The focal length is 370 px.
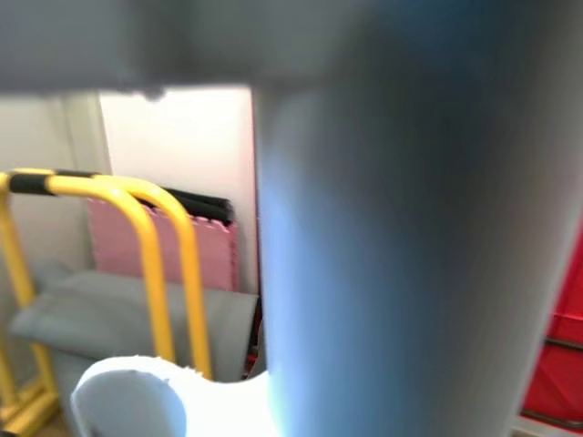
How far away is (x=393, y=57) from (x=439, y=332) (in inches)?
1.94

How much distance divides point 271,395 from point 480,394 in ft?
0.153

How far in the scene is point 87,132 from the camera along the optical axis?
3.475 ft

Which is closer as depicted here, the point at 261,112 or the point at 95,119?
the point at 261,112

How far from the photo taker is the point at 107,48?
57 mm

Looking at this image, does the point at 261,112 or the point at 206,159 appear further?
the point at 206,159

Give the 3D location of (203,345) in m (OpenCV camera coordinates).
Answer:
(-0.193, 0.292, 0.828)

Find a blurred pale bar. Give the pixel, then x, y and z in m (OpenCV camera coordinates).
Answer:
[393,255], at (0.017, 0.007, 0.060)

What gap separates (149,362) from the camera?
0.079 meters

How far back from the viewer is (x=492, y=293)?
2.82 inches

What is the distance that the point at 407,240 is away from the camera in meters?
0.059

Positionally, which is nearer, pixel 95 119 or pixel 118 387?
pixel 118 387

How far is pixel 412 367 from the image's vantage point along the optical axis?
0.232 ft

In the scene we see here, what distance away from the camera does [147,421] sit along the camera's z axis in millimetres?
80

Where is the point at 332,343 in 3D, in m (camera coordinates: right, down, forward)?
(0.008, 0.023, 0.067)

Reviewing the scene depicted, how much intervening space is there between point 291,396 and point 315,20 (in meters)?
0.062

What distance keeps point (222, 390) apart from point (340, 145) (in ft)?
0.178

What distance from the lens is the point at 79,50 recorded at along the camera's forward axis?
70 millimetres
